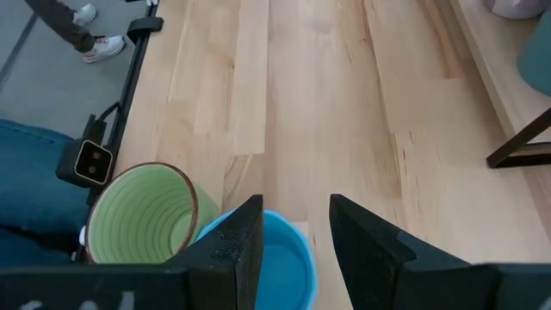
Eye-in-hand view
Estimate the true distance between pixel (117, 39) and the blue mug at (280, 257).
192.0 centimetres
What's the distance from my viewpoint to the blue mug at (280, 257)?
26.9 centimetres
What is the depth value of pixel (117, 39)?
170.9 centimetres
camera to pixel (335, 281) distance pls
25.4 centimetres
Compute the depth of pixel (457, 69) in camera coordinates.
32.1 centimetres
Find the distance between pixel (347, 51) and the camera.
36.2 centimetres
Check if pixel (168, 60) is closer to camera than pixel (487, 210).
no
